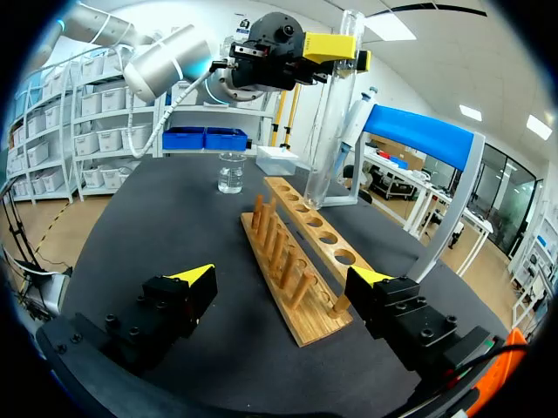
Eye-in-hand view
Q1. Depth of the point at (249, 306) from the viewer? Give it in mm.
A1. 184 mm

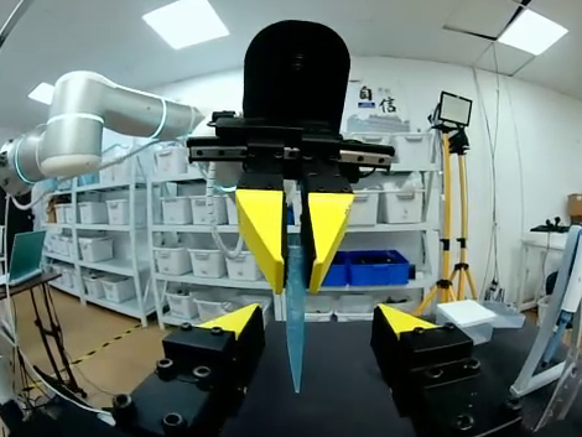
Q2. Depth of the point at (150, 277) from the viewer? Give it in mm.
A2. 2280 mm

